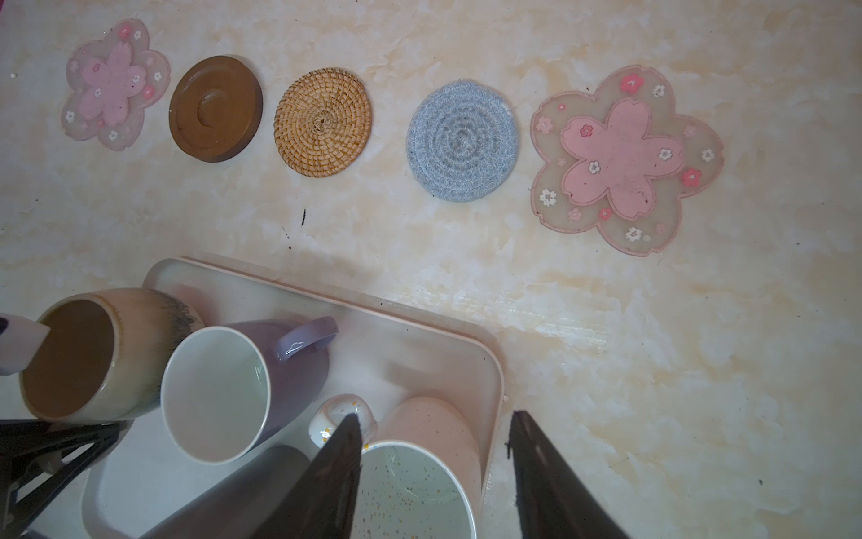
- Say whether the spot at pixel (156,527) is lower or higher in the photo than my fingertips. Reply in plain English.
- The spot at pixel (156,527) is lower in the photo.
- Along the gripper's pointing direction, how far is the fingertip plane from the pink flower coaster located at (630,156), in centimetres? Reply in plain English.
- The forward distance from the fingertips along the tool axis to the pink flower coaster located at (630,156) is 20.5 centimetres.
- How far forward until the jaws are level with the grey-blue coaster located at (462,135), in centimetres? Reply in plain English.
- Measured along the approach axis, the fingertips are short of the grey-blue coaster located at (462,135) by 24.0 centimetres.
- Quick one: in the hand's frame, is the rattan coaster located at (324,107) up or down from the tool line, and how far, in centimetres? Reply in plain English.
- For the arm to point straight at the rattan coaster located at (324,107), its up/down shift in the gripper frame is 7.7 centimetres up.
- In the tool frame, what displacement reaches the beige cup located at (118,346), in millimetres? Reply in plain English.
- The TCP reaches the beige cup located at (118,346) after a tool-frame translation of 228 millimetres left, 65 millimetres down and 108 millimetres forward.
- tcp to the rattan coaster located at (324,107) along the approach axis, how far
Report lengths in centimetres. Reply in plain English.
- Projected onto the approach axis, the distance from the fingertips to the rattan coaster located at (324,107) comes to 28.2 centimetres.
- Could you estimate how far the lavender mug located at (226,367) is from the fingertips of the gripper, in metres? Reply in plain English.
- The separation between the fingertips and the lavender mug located at (226,367) measures 0.241 metres.
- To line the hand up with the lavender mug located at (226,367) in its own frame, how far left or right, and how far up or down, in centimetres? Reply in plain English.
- Aligning the claw with the lavender mug located at (226,367) in gripper coordinates takes 17.5 centimetres left and 10.5 centimetres down.
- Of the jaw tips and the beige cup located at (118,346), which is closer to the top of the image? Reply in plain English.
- The beige cup located at (118,346) is nearer the top of the image than the jaw tips.
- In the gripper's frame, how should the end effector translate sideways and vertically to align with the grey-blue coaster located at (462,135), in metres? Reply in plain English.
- To line the gripper up with the grey-blue coaster located at (462,135) in its own frame, it should move 0.029 metres right and 0.056 metres up.
